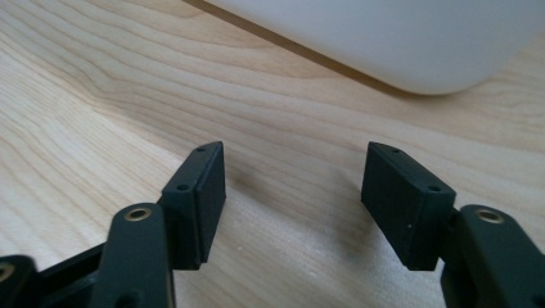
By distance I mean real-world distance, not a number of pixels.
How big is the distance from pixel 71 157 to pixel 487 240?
143 mm

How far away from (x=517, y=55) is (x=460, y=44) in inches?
2.99

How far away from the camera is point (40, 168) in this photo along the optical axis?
4.50 inches

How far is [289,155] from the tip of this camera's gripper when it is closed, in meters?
0.007

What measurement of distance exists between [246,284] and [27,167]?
102mm

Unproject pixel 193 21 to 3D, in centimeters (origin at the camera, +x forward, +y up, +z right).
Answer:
(15.7, 7.5, -4.4)

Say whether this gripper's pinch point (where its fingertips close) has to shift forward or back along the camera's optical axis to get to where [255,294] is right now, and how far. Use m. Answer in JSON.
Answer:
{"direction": "back", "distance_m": 0.020}

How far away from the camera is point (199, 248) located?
0.07m

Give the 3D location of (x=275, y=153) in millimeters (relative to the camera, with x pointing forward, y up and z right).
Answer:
(117, 0, 2)

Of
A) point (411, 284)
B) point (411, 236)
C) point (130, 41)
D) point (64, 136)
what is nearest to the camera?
point (411, 236)

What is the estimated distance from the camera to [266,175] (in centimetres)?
11.3

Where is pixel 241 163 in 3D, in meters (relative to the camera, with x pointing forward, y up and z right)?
(0.115, -0.004, -0.013)

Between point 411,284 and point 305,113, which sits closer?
point 411,284

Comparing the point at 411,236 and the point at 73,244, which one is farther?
the point at 73,244

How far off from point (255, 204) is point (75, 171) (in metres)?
0.08

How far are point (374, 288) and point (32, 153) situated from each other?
0.15 meters

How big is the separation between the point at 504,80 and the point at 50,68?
226 millimetres

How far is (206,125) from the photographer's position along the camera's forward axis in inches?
4.88

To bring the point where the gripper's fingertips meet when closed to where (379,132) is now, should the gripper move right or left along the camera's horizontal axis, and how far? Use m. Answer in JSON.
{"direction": "right", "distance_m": 0.038}

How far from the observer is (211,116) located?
126mm

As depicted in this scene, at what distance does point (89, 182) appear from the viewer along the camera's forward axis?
0.11 meters

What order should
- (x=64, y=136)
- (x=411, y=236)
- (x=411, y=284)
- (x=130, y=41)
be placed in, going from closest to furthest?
(x=411, y=236)
(x=411, y=284)
(x=64, y=136)
(x=130, y=41)

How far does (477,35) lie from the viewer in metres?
0.09

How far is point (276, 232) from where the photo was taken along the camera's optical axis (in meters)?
0.10

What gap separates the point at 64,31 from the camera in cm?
15.4

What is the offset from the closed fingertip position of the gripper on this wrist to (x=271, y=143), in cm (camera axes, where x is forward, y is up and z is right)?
(0.7, 1.1, -0.9)
